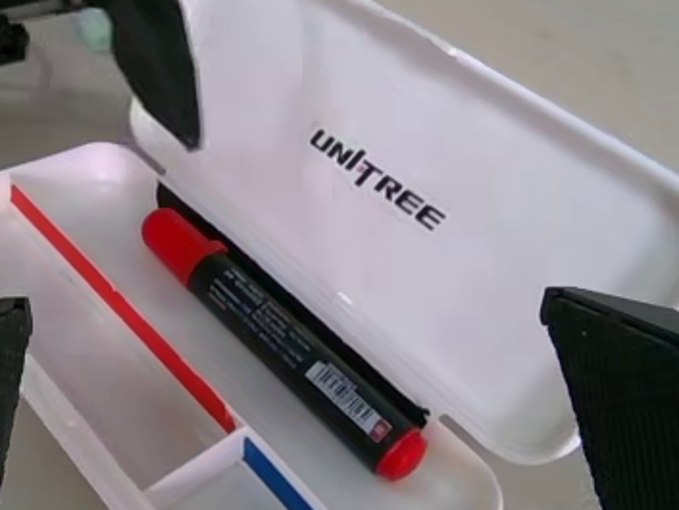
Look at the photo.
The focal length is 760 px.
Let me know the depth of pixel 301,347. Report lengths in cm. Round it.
About 23 centimeters

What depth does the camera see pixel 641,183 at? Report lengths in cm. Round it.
About 19 centimeters

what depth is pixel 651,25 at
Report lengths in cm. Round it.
About 51 centimeters

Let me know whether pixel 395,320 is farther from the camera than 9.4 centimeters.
Yes

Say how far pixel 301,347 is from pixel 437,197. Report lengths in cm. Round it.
About 6 centimeters

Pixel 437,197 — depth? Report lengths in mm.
About 220 millimeters

